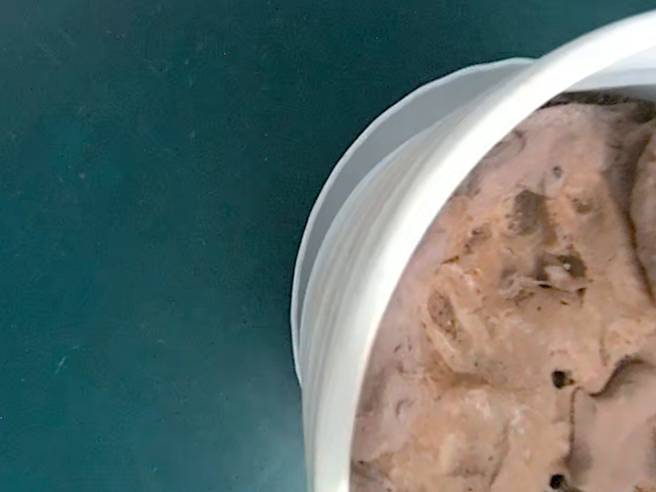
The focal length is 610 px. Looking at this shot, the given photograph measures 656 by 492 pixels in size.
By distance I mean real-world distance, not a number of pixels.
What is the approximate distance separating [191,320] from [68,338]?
0.058 meters

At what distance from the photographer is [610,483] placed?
18.5 cm

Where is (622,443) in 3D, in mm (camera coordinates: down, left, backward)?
(53, -85, -183)

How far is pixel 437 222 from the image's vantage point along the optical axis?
0.174 metres

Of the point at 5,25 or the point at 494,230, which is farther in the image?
the point at 5,25

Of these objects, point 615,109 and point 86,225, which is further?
point 86,225

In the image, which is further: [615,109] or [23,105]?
[23,105]

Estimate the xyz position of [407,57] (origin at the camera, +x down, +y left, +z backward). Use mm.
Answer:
(-86, -38, -288)

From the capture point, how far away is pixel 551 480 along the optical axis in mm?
189

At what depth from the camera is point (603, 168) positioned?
0.175 meters

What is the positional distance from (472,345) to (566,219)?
4.3 centimetres

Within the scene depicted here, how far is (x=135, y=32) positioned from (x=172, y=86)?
2.9cm

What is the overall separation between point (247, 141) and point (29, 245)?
4.37 inches

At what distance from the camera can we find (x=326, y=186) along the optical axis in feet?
0.938

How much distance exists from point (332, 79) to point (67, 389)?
18.6 cm

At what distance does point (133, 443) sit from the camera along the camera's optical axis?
0.290 metres

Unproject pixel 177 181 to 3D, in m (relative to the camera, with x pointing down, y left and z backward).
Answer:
(-0.029, 0.072, -0.282)

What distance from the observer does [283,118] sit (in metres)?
0.284

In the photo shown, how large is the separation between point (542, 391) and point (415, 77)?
0.159 metres

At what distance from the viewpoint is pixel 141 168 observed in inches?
11.00

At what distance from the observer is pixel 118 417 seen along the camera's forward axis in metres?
0.289
